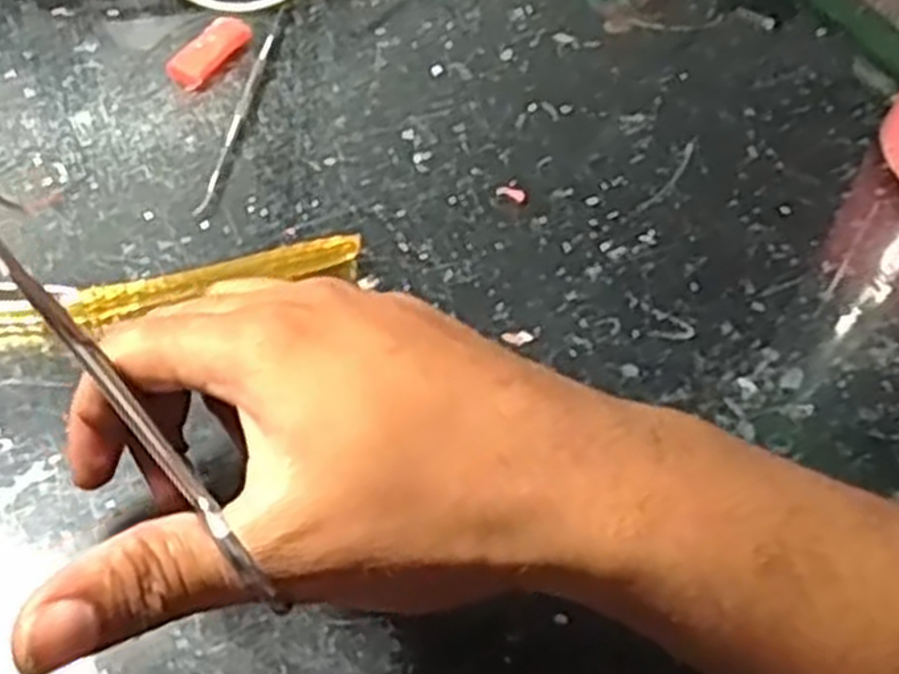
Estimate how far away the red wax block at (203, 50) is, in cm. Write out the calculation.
Edges: (174, 83), (245, 20)
Real size ≈ 4.3 cm
Apparent size = sqrt((245 - 174)^2 + (83 - 20)^2) = 95 px
Focal length ≈ 1030 px
Distance = focal length * real size / apparent size = 1030 * 4.3 / 95 = 46.6 cm
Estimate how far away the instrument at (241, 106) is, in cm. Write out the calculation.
Edges: (284, 10), (199, 222)
Real size ≈ 10.0 cm
Apparent size = sqrt((284 - 199)^2 + (222 - 10)^2) = 228 px
Distance = focal length * real size / apparent size = 1030 * 10.0 / 228 = 45.2 cm
